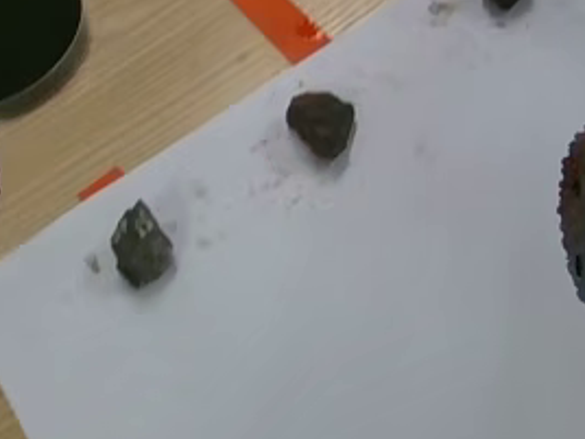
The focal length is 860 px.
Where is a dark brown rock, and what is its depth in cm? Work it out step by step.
Position in the image: (317, 116)
Edge pixels: (298, 94), (347, 143)
Size in pixels = √((347 - 298)² + (143 - 94)²) = 69 px
Actual size ≈ 2.6 cm
Distance = focal length × actual size / size in pixels = 860 × 2.6 / 69 = 32.4 cm
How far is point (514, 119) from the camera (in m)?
0.321
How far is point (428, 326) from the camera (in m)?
0.287
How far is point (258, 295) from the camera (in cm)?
30.5
